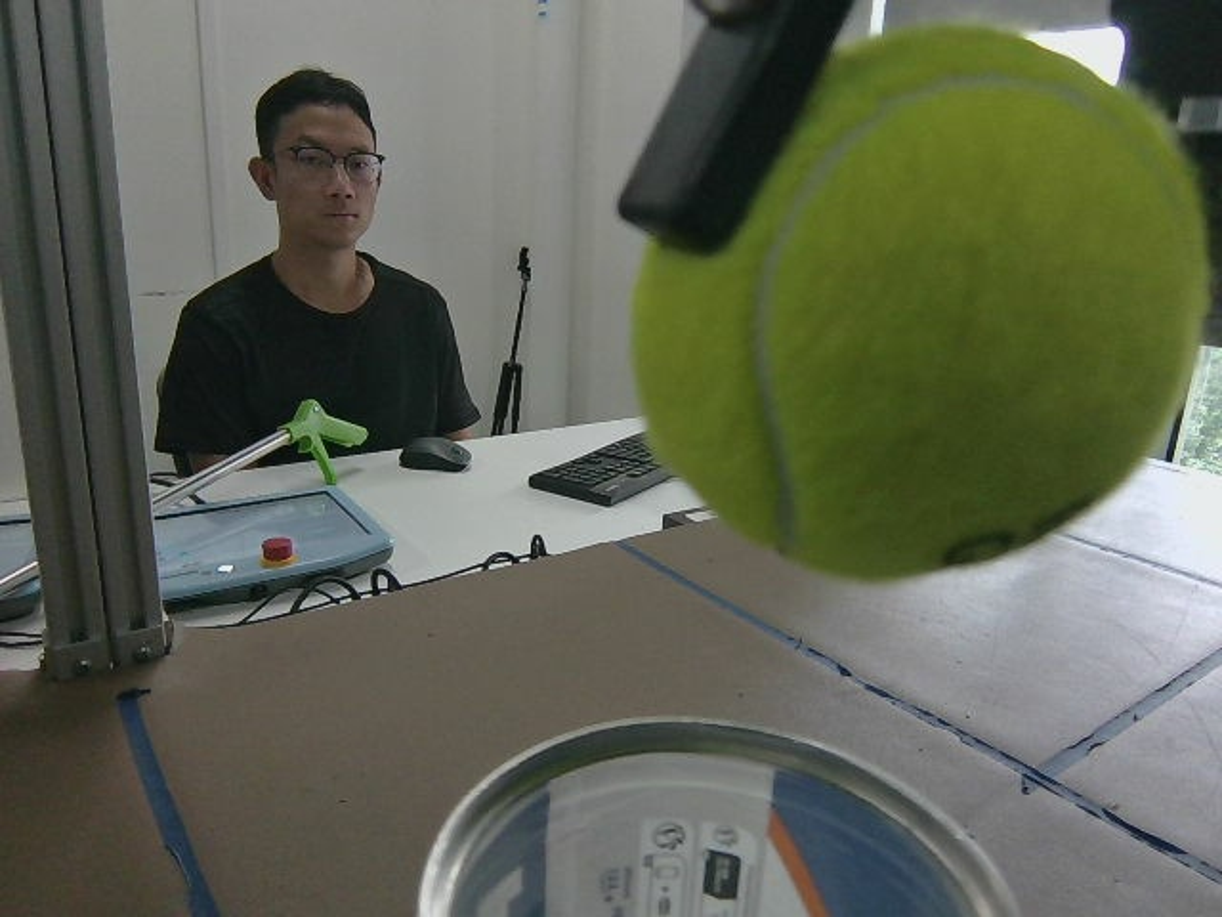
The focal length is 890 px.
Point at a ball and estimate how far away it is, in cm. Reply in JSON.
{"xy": [936, 344], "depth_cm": 15.6}
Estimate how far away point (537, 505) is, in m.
1.195
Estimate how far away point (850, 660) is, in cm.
61.3
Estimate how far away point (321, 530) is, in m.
0.997
